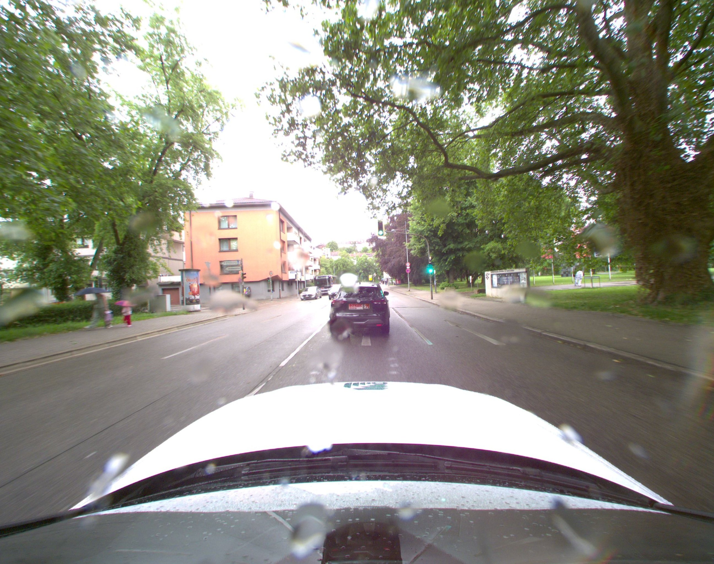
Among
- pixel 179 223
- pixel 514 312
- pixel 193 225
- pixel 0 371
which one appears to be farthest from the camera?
pixel 193 225

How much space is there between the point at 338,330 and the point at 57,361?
7.25 m

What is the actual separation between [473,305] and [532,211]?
664cm

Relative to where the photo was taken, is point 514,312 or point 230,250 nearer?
point 514,312

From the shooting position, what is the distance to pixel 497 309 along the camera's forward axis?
1231 cm

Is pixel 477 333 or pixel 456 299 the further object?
pixel 456 299

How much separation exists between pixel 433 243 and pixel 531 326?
24828 mm

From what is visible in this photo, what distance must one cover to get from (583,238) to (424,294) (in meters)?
14.5

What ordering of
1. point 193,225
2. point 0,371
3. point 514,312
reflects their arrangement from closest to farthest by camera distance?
point 0,371 < point 514,312 < point 193,225

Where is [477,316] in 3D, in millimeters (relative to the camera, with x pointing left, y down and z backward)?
(-5128, 1564, -11901)

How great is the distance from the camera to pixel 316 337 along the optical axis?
7.67 metres

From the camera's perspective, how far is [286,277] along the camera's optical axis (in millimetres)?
37401

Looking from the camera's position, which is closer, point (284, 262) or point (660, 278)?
point (660, 278)

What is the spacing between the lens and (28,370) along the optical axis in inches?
242

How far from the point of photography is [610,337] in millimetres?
6171

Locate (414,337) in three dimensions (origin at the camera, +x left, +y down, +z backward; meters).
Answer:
(-1.48, 1.59, -7.54)

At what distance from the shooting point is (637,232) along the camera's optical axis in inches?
326

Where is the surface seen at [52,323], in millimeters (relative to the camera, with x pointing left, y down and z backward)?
(14498, 2019, -12523)

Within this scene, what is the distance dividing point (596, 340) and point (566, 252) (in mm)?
13665

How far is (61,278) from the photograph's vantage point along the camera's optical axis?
17246mm

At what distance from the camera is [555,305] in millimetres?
11396

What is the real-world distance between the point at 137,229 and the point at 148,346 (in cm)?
1254

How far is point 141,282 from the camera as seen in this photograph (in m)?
18.2
